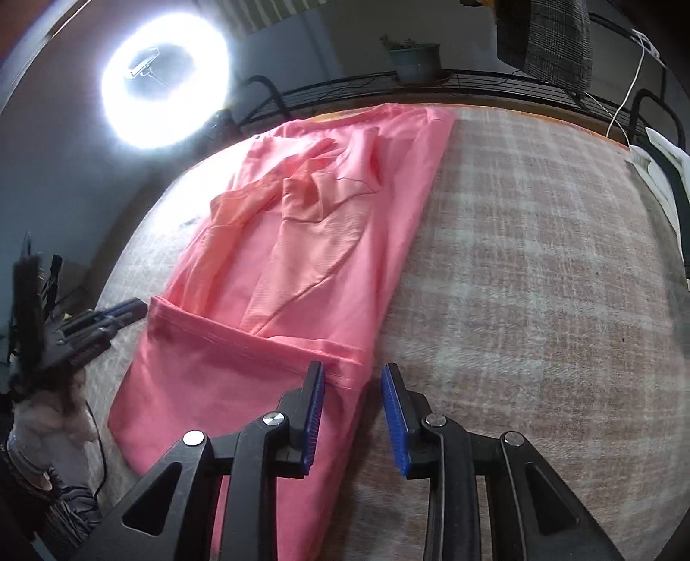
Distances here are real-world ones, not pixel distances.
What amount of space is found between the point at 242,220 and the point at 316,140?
0.447 ft

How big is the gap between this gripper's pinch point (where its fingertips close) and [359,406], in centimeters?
1.8

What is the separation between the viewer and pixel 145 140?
1.172 feet

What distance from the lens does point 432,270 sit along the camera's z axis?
163 millimetres

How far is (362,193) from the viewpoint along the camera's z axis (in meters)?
0.19

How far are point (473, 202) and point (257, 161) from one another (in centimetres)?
26.8

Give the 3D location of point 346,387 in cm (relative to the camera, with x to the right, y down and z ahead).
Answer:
(-0.1, 4.2, 12.7)

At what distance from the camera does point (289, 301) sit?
174 mm

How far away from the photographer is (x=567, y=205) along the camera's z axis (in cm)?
15.0

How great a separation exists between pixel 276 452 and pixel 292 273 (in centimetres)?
13.5

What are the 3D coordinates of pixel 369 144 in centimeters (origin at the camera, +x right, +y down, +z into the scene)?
(2.0, -14.6, 21.9)

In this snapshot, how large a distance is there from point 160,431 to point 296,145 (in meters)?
0.35

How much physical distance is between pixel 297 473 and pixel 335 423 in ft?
0.20

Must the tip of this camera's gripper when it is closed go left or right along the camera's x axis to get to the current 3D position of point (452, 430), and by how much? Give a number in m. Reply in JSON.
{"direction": "right", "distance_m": 0.031}

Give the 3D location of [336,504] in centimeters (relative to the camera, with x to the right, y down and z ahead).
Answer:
(-0.6, 10.8, 11.3)

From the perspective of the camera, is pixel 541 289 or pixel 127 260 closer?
pixel 541 289

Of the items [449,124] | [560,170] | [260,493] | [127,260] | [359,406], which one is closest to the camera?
[260,493]

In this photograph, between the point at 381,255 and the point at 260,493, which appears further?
the point at 381,255

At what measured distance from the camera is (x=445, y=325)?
0.14 meters

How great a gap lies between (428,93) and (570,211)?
2.006 feet

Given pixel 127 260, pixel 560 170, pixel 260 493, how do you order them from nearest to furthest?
pixel 260 493
pixel 560 170
pixel 127 260

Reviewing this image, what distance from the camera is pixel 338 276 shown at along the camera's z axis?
0.17 m

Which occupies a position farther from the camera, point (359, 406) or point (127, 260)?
point (127, 260)

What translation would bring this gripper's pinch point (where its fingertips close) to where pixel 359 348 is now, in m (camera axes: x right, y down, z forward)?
(0.005, -0.012, 0.009)

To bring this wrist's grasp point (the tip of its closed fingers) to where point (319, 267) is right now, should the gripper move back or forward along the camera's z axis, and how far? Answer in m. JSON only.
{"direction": "forward", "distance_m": 0.050}

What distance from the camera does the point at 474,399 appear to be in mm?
120

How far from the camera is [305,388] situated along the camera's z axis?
0.10 meters
